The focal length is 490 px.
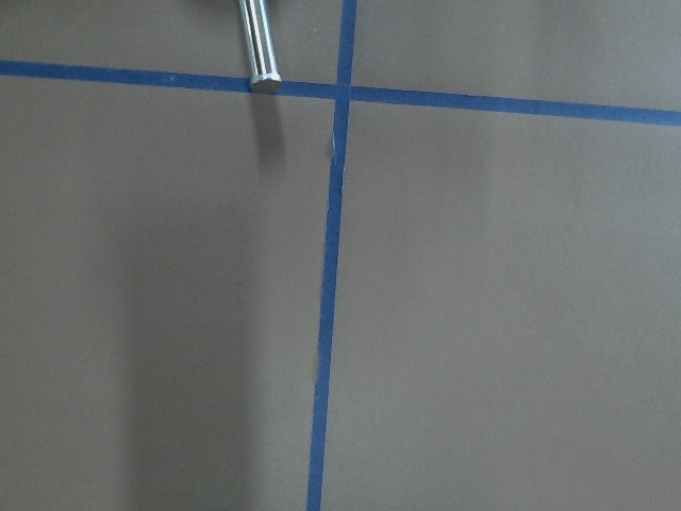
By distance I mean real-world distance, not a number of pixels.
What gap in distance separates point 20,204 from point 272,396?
0.220 metres

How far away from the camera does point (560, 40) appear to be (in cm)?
34.8

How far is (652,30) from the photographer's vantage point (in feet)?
1.148

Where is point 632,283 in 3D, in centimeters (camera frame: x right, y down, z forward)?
(21.0, 2.2, 35.5)

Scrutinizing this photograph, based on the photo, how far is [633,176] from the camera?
0.353 m

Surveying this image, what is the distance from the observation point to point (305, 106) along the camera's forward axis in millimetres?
344

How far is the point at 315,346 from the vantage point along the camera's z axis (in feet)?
1.145

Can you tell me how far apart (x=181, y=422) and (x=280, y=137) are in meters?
0.212

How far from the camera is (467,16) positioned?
346 mm

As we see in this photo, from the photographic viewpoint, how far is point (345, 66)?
34.4cm

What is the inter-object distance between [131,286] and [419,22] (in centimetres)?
27.4

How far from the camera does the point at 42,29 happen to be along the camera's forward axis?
1.106ft

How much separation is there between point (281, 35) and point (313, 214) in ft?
0.414

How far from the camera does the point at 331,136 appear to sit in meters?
0.345

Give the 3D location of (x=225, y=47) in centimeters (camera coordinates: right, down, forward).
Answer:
(-8.1, -14.3, 34.1)

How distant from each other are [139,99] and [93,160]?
5.3cm

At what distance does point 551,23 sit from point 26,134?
376mm

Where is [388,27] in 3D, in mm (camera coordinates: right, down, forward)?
(33, -159, 344)
